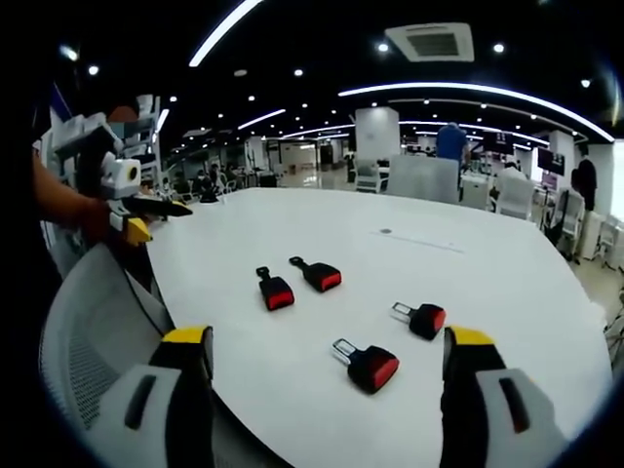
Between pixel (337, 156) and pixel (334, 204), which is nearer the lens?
The closer one is pixel (334, 204).
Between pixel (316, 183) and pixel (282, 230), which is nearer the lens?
The closer one is pixel (282, 230).
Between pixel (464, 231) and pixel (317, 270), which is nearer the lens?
The closer one is pixel (317, 270).
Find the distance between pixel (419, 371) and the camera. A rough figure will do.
Pixel (419, 371) sits about 20cm away.
